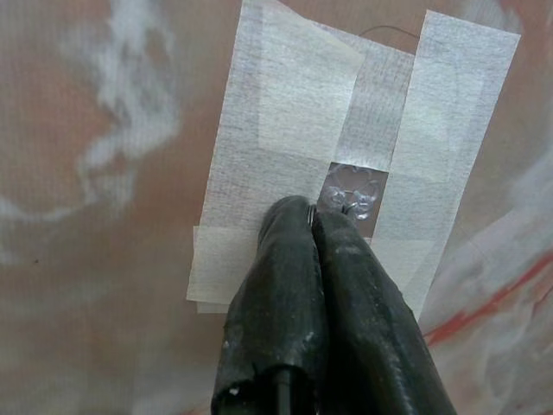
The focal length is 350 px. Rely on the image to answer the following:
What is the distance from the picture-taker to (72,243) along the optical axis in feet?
0.327

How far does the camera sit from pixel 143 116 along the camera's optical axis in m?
0.090

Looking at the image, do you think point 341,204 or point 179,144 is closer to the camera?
point 179,144

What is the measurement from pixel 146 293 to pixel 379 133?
9.0cm

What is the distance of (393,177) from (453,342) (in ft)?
0.367

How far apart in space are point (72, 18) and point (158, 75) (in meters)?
0.021

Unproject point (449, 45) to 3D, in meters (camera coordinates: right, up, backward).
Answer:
(0.051, 0.045, -0.102)

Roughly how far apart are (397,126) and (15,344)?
0.137 m

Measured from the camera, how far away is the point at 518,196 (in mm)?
139

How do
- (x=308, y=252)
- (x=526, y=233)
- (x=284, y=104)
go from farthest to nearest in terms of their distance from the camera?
1. (x=526, y=233)
2. (x=284, y=104)
3. (x=308, y=252)

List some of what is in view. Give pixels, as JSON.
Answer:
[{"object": "clear plastic hook", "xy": [349, 194]}]

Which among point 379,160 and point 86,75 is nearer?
point 86,75

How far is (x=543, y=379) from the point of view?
0.224m

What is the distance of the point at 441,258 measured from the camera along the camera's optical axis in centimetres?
14.2

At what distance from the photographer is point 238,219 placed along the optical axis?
0.108 meters

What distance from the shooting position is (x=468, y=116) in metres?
0.114

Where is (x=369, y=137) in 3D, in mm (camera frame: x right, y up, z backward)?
(29, 19, -108)

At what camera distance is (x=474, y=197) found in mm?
131
